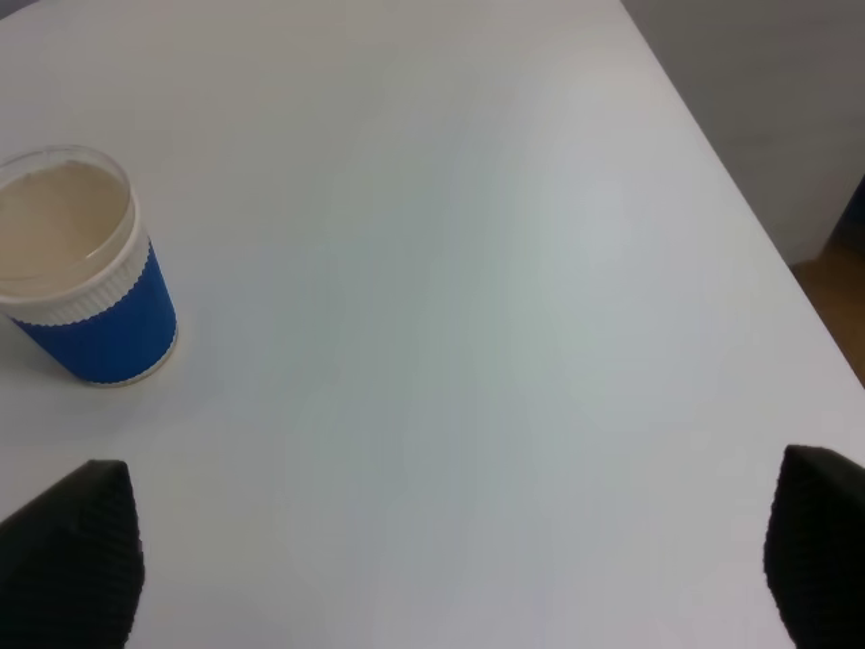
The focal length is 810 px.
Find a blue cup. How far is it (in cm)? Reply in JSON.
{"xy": [85, 271], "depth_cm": 33.4}
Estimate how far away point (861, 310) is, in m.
1.189
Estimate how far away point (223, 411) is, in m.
0.398
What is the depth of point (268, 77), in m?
0.553
